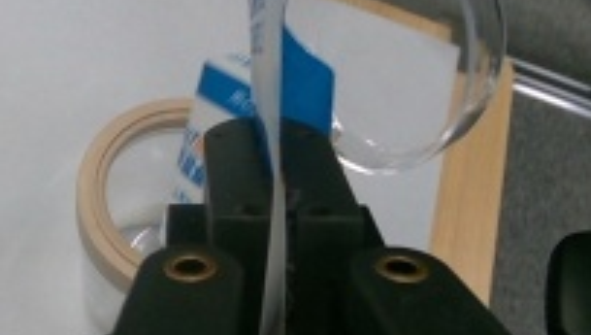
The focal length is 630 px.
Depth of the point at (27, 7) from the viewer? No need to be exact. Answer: 14 inches.
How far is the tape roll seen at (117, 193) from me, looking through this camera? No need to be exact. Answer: 9 inches.
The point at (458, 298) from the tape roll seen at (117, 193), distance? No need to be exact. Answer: 7 inches.
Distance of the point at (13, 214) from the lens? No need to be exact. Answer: 12 inches.
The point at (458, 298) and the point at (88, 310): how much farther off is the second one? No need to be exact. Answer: 8 inches.
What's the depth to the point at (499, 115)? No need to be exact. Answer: 17 inches.
